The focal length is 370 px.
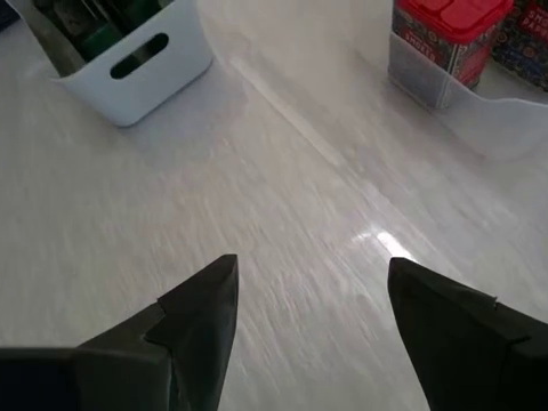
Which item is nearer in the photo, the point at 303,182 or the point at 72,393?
the point at 72,393

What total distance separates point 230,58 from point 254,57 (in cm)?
2.7

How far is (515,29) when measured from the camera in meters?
0.27

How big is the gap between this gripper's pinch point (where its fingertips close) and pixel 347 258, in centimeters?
17.8

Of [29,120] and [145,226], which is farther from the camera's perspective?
[29,120]

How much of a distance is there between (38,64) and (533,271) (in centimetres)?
56.6

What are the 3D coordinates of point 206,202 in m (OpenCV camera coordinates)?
(-0.060, -0.002, 0.329)

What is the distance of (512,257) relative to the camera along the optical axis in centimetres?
25.2

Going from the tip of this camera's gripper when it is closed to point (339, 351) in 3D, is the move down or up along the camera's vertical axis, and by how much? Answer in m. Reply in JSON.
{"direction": "down", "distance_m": 0.084}

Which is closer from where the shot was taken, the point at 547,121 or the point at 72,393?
the point at 72,393

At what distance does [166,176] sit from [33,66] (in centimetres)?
27.2

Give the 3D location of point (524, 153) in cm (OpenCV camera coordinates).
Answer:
(19.2, -4.0, 27.6)

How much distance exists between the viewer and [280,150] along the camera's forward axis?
0.33 metres

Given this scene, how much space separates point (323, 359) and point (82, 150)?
12.52 inches

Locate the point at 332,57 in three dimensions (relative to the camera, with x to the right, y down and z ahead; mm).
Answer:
(57, -143, 356)

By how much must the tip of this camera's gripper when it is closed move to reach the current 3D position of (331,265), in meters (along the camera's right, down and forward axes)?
(0.032, 0.027, 0.173)

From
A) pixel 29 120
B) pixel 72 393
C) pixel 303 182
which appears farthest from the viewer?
pixel 29 120

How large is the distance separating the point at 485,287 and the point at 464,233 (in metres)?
0.04

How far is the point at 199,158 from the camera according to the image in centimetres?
34.9

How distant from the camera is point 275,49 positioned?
37.7cm

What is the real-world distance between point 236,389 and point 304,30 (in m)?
0.34

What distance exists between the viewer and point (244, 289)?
29.1 centimetres

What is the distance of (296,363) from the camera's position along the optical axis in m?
0.26

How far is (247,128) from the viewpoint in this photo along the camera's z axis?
348 mm

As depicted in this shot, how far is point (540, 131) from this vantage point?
0.28 metres

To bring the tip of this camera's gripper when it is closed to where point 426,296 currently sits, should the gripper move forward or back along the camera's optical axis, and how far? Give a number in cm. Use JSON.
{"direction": "back", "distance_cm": 2.7}

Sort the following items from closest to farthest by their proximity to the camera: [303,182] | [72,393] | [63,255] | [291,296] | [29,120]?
[72,393] → [291,296] → [303,182] → [63,255] → [29,120]
